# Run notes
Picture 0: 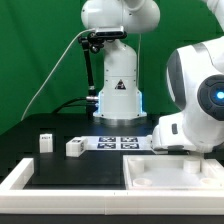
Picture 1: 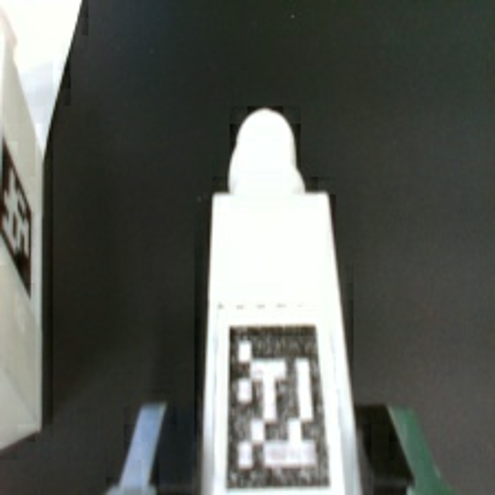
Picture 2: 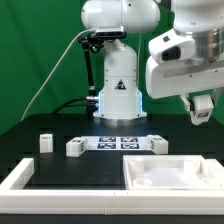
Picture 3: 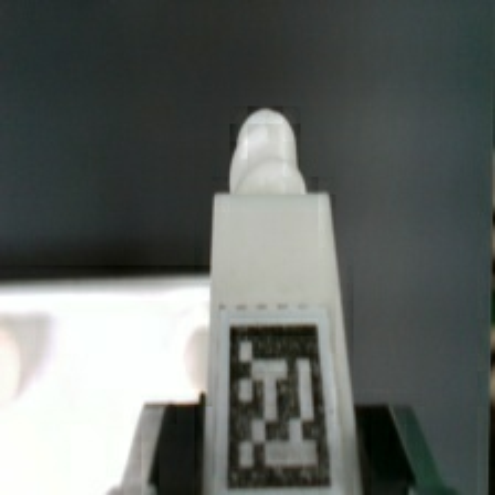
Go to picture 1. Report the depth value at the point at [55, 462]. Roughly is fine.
Depth: 9 centimeters.
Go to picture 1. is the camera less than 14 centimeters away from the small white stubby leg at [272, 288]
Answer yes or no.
Yes.
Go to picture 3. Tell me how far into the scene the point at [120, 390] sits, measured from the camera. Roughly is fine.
Its depth is about 20 centimeters.
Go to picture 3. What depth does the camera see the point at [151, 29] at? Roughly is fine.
21 centimeters from the camera.
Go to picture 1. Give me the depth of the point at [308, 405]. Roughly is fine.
Around 6 centimeters.
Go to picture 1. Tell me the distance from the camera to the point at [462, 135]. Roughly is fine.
Around 14 centimeters.
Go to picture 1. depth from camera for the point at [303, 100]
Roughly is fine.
15 centimeters or so.
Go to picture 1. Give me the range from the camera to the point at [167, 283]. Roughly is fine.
I'd estimate 12 centimeters.
